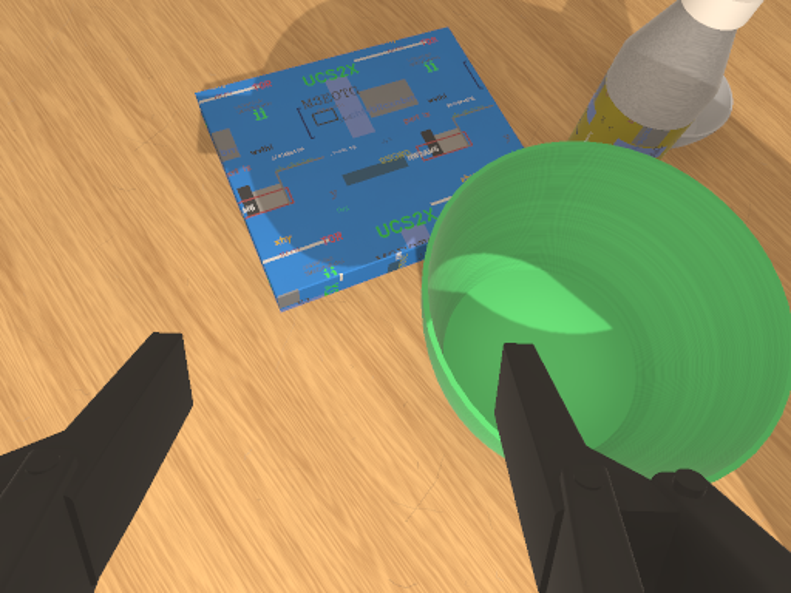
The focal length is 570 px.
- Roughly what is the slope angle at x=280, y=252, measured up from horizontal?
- 0°
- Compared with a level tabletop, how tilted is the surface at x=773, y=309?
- 85°
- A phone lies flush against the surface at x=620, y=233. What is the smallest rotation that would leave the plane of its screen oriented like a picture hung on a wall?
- 15°
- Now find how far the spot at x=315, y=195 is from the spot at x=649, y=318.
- 8 inches
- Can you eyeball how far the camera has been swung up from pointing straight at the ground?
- 24°
